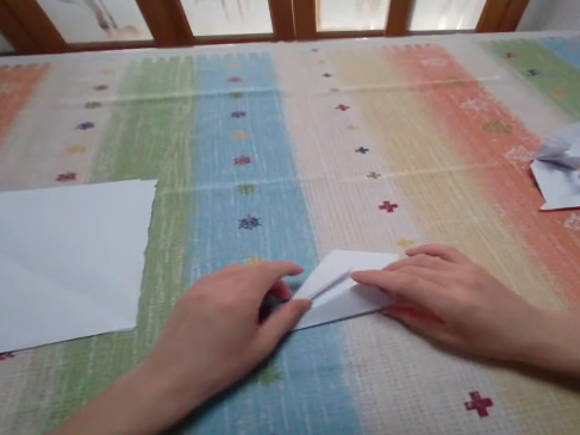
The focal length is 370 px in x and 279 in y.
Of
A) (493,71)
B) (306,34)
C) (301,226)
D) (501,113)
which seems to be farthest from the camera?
(306,34)

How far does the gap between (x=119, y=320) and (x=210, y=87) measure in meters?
0.446

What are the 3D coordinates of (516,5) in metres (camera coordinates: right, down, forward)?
(1.147, -1.424, 1.692)

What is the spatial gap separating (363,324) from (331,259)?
8.2 cm

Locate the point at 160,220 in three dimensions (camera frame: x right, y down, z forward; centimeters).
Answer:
(-12.8, 0.3, 40.1)

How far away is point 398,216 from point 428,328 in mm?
155

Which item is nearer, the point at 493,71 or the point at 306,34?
the point at 493,71

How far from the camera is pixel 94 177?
1.486 feet

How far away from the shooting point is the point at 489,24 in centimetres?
181.2

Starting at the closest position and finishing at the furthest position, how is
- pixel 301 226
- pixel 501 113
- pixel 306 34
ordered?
pixel 301 226, pixel 501 113, pixel 306 34

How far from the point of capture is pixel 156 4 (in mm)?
1785

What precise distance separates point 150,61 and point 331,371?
671 millimetres

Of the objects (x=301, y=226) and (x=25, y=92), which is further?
(x=25, y=92)

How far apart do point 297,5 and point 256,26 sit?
253 millimetres

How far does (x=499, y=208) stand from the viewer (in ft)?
1.224

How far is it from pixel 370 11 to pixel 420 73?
1.691 meters

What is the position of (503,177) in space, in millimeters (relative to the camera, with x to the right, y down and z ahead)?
(251, -61, 402)

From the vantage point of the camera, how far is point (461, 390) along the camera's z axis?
26.5 cm

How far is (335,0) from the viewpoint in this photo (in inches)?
70.04

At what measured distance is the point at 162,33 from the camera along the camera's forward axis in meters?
1.961

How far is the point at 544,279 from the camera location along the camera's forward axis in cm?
31.5

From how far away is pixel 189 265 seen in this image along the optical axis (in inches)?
14.20
